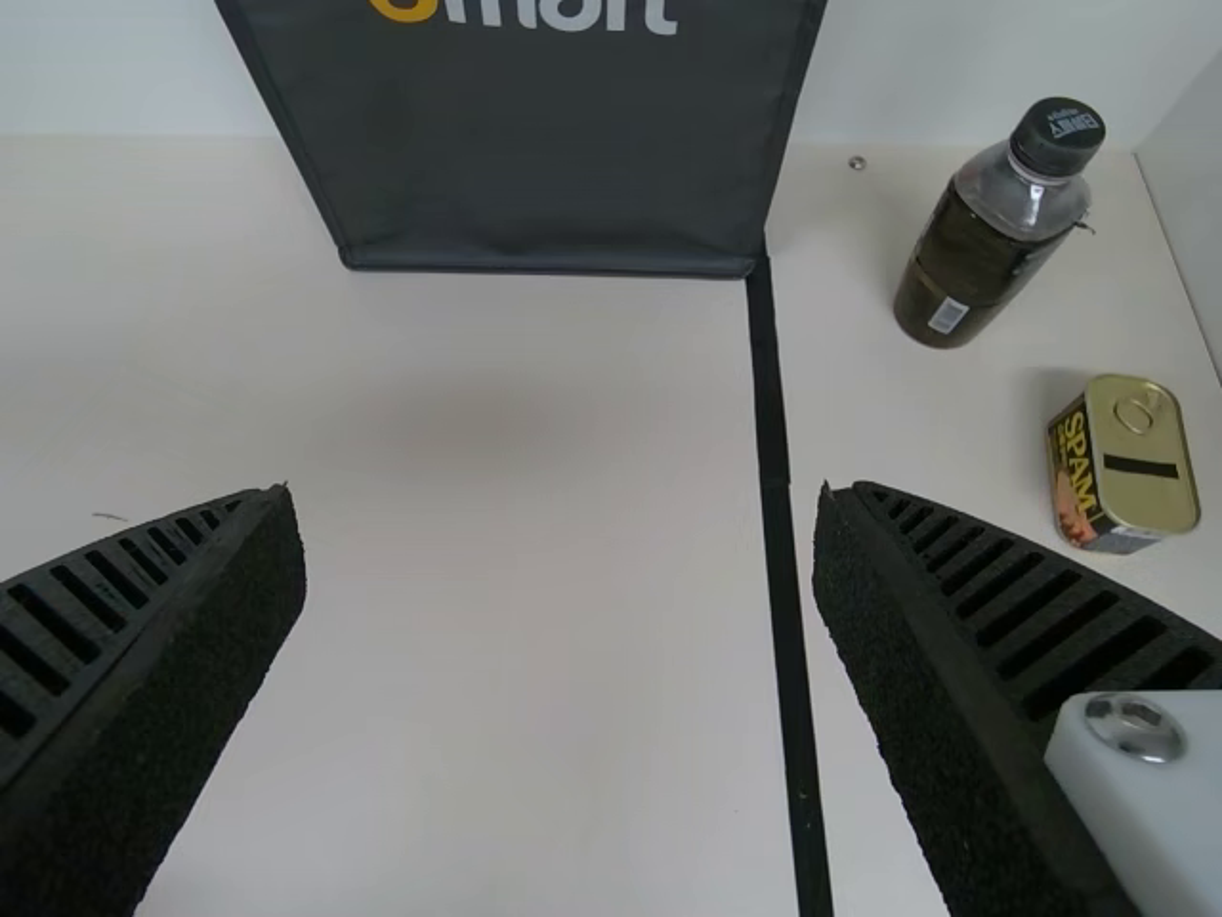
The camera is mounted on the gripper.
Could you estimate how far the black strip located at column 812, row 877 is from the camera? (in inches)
Looks like 15 in.
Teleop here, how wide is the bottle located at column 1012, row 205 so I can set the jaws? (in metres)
That'd be about 0.07 m.
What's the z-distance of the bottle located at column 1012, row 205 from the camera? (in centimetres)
It's 41 cm away.
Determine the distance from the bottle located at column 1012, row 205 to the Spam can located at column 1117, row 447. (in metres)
About 0.16 m apart.
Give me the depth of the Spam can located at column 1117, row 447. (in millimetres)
Roughly 436 mm.
